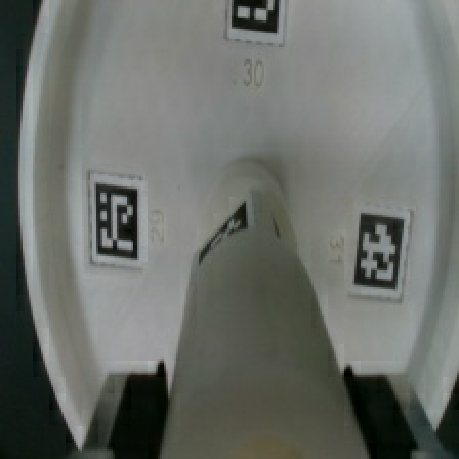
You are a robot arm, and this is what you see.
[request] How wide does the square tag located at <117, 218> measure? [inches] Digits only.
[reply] 1.1
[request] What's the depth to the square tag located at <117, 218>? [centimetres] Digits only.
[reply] 15.9
